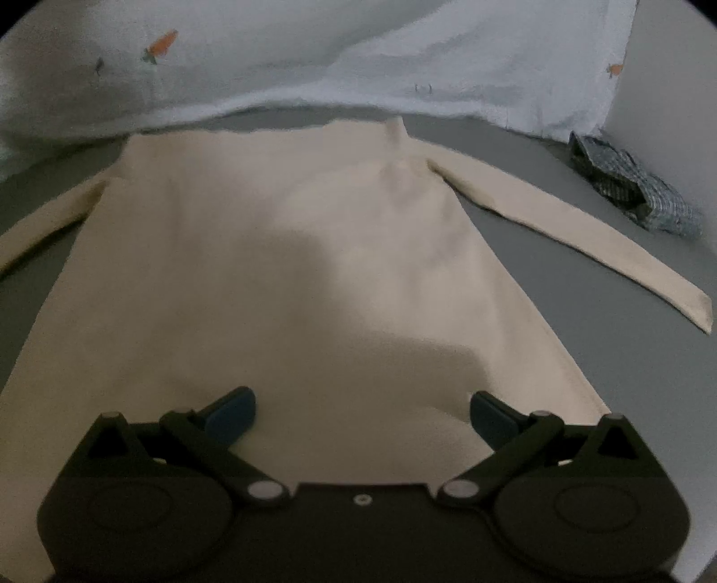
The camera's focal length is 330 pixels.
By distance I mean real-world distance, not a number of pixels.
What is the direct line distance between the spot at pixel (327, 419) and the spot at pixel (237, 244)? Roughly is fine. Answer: ~5 inches.
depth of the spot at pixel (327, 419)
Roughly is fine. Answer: ~5 inches.
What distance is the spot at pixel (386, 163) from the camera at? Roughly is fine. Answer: ~12 inches.
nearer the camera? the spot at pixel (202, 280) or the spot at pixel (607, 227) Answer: The spot at pixel (202, 280).
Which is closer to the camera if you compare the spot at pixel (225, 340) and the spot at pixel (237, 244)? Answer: The spot at pixel (225, 340).
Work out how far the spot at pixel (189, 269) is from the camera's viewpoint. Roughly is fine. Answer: ~7 inches.
